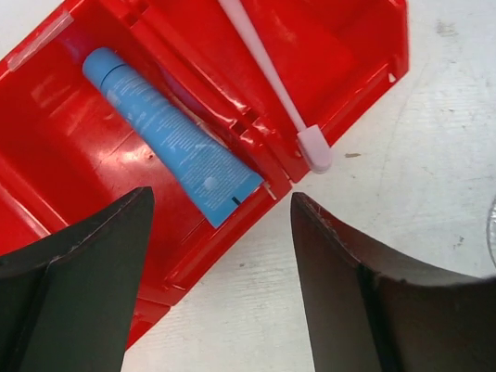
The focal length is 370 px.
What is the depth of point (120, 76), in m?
0.25
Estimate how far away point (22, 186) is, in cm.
20.5
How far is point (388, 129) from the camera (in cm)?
29.3
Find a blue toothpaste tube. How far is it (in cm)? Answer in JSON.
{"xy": [170, 137], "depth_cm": 24.5}
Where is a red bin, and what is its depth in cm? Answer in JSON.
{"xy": [31, 171], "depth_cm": 21.8}
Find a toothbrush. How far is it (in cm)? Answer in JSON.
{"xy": [262, 58], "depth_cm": 25.5}
